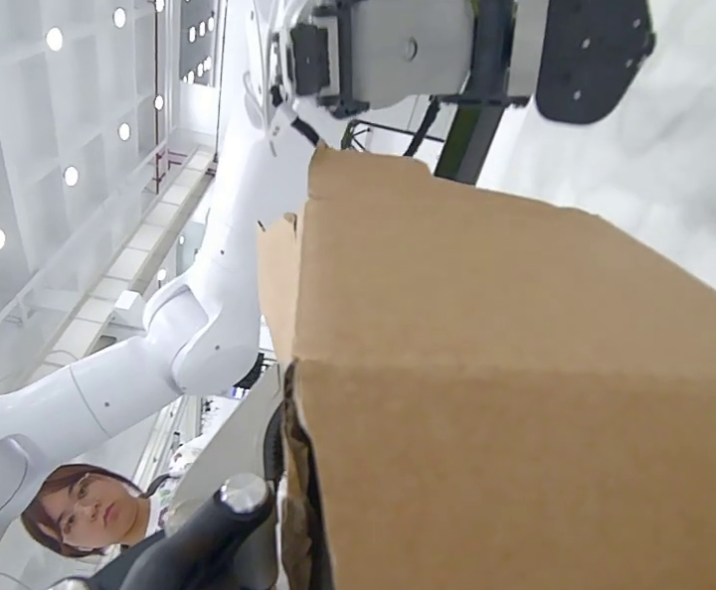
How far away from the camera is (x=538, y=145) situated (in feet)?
1.312

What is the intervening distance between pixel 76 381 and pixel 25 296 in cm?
514.5

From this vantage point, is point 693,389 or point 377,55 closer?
point 693,389

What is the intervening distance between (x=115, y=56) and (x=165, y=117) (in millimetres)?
986

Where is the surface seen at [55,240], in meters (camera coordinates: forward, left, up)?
(4.942, 3.273, 0.627)

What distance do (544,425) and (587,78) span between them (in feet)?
0.597

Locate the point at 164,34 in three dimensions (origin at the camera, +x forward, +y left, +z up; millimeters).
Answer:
(5776, 2322, 3160)

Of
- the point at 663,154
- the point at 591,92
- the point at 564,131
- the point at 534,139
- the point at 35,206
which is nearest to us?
the point at 591,92

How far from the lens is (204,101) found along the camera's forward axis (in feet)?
19.914

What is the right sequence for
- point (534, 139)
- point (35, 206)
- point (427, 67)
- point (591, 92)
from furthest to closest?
point (35, 206), point (534, 139), point (427, 67), point (591, 92)

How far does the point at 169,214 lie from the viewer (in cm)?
592.8

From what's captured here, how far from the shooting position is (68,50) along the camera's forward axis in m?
4.680

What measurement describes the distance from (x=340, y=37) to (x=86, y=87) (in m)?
5.989

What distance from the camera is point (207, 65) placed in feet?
19.240

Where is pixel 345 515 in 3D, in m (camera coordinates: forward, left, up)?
(0.054, 0.001, -0.026)

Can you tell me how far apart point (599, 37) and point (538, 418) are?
18.3 cm

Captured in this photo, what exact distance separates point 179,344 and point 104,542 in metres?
0.616

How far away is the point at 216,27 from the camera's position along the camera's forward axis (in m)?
5.641

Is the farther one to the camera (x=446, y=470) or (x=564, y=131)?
(x=564, y=131)

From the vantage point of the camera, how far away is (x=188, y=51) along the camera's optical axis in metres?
5.836

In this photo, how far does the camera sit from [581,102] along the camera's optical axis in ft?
0.661

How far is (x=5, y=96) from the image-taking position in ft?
13.503

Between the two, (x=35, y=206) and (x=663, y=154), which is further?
(x=35, y=206)
